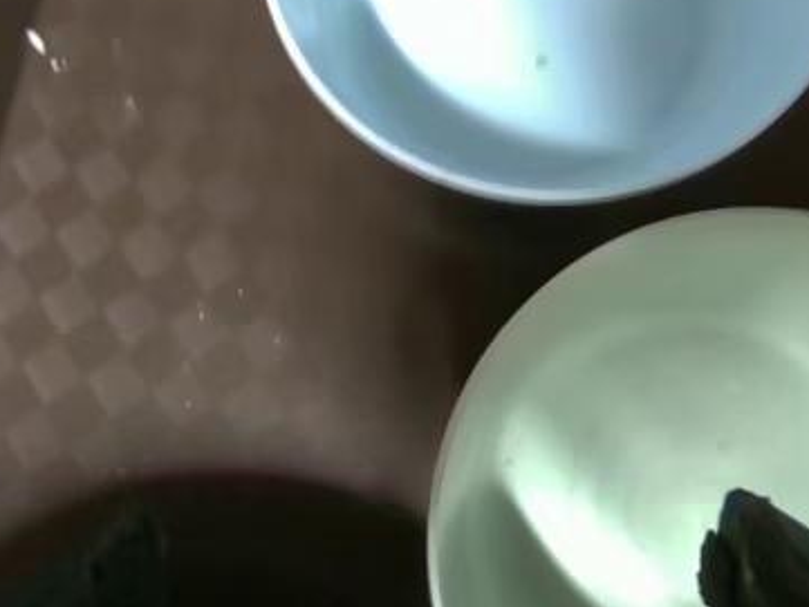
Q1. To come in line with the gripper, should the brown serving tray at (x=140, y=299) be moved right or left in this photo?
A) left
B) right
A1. B) right

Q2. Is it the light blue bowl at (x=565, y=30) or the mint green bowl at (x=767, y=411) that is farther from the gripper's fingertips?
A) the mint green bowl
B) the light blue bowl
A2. B) the light blue bowl

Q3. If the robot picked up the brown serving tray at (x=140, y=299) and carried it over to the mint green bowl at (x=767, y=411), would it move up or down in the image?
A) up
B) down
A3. B) down

